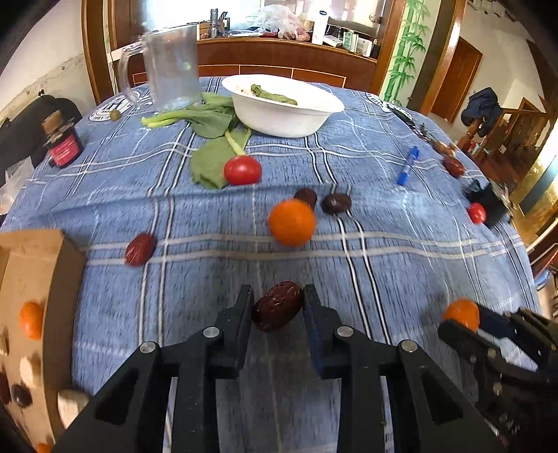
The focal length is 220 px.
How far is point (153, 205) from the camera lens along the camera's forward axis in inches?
6.56

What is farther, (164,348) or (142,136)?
(142,136)

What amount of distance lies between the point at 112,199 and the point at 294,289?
167 millimetres

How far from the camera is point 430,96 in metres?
0.59

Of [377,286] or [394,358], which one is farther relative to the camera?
[377,286]

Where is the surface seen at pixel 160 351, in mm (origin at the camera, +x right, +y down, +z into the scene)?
(-46, 46, 66)

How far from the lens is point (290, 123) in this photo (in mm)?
212

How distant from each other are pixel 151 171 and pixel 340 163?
0.678 feet

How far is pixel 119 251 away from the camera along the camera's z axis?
14.1 cm

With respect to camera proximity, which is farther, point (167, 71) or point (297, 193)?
point (167, 71)

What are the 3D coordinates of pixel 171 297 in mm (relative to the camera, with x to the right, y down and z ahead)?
(-73, 43, 128)

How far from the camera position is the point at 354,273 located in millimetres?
153

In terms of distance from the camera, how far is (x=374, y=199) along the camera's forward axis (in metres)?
0.20

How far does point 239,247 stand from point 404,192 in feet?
0.57

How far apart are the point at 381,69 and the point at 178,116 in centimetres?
77.6

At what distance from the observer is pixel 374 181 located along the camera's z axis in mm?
208

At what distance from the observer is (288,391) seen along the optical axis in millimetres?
103

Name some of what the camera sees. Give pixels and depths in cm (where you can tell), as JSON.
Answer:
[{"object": "dark red date", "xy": [277, 306], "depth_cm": 10.8}, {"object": "clear pitcher", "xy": [171, 70]}, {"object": "white bowl", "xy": [284, 117], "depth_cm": 20.4}, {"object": "cardboard box", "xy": [62, 290]}, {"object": "blue plaid tablecloth", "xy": [401, 251], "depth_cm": 16.7}, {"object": "small red jar", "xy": [63, 145]}]
